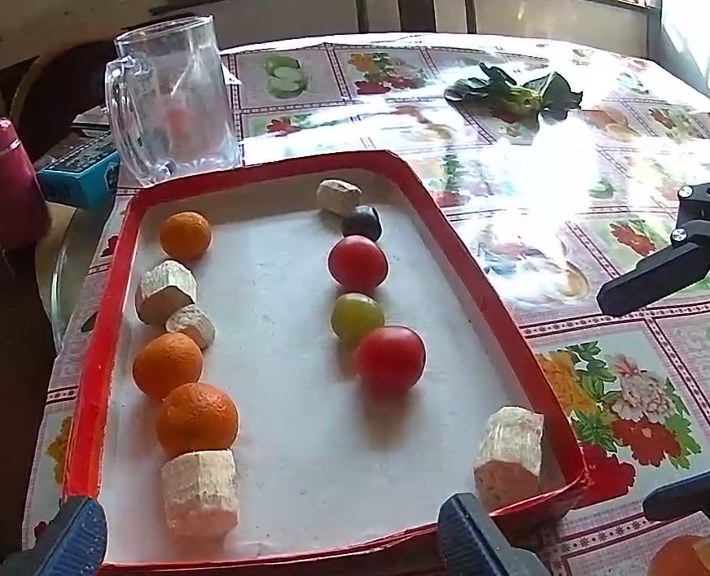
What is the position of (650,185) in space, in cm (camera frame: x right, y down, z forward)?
(29.5, -11.1, 42.9)

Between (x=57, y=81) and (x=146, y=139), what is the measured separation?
1.625 m

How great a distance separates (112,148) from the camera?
0.441 m

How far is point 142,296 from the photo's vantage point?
0.854 feet

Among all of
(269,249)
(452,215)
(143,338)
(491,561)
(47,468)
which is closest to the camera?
(491,561)

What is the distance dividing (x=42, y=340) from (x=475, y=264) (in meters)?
0.304

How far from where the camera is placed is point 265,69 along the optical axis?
1.861ft

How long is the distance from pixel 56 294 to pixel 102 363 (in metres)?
0.134

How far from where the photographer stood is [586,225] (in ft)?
1.187

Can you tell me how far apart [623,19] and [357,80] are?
175.8cm

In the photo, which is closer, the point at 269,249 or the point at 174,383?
the point at 174,383

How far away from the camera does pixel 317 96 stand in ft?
1.793

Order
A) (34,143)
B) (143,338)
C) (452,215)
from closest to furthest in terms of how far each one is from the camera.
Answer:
(143,338) < (452,215) < (34,143)

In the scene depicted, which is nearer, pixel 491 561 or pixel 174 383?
pixel 491 561

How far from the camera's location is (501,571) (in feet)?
0.266

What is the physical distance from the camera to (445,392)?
23.8 cm

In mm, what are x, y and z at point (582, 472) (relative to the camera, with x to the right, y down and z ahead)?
(89, 65, 167)

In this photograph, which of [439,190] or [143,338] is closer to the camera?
[143,338]

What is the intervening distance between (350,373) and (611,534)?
5.84 inches

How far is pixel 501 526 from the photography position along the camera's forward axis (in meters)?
0.159

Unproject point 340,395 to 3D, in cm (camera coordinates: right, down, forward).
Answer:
(-0.6, 5.1, 23.6)

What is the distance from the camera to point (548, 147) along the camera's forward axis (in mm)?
478

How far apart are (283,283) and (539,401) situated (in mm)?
168
